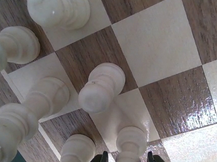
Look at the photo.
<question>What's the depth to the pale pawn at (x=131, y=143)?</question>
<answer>It's roughly 9.3 centimeters from the lens.</answer>
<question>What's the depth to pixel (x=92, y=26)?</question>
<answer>It's roughly 8.8 centimeters from the lens.</answer>
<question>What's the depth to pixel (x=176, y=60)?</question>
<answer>It's roughly 8.4 centimeters from the lens.</answer>
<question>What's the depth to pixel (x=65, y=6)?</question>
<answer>It's roughly 6.8 centimeters from the lens.</answer>
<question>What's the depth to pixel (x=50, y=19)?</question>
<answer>It's roughly 6.4 centimeters from the lens.</answer>
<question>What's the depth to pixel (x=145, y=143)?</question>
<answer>It's roughly 9.7 centimeters from the lens.</answer>
